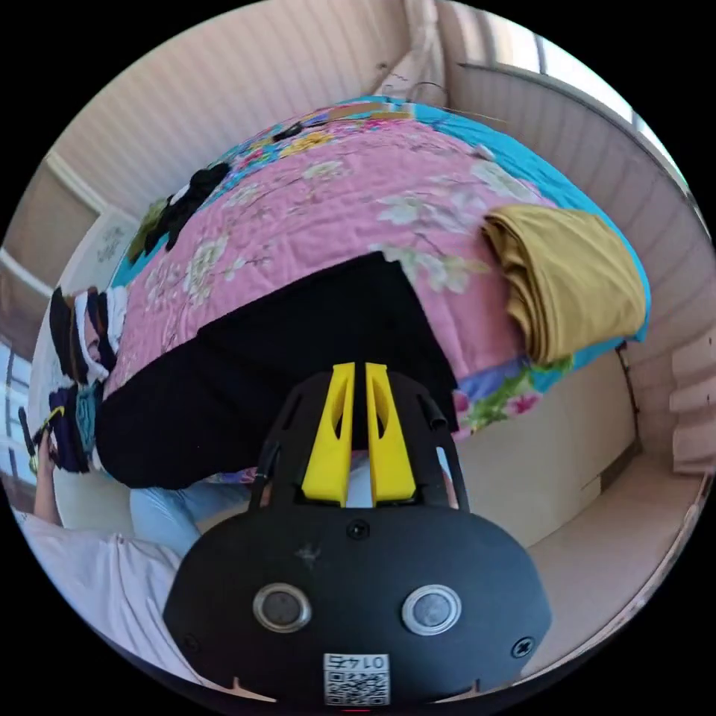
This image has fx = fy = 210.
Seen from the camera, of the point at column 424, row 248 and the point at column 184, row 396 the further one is the point at column 184, row 396.
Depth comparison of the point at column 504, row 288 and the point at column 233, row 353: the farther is the point at column 233, row 353.
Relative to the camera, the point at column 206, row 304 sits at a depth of 13.9 inches.
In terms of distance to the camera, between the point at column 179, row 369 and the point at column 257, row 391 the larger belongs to the point at column 179, row 369.
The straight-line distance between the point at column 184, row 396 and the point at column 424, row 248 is 19.0 inches.
